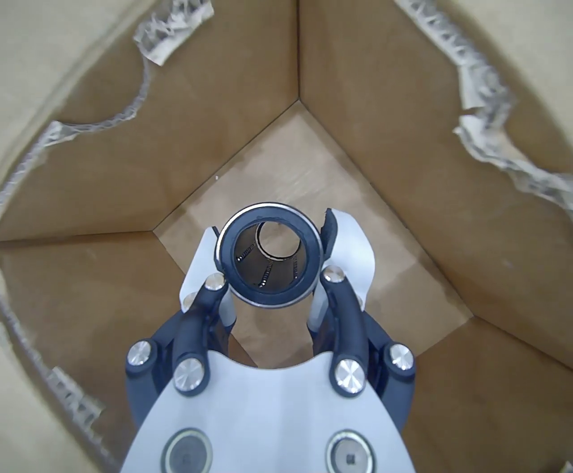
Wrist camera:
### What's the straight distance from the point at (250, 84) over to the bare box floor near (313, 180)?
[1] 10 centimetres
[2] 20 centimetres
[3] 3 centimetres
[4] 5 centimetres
1

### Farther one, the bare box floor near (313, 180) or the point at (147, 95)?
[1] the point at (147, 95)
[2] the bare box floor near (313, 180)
2

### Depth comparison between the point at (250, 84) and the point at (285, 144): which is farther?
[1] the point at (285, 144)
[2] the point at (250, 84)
1

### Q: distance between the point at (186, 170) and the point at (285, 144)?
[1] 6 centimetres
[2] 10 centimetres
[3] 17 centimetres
2

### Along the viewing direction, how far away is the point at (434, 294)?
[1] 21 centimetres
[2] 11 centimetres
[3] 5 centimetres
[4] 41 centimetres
1

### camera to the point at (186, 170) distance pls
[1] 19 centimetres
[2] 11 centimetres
1

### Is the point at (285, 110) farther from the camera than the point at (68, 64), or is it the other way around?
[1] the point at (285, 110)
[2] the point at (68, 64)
1

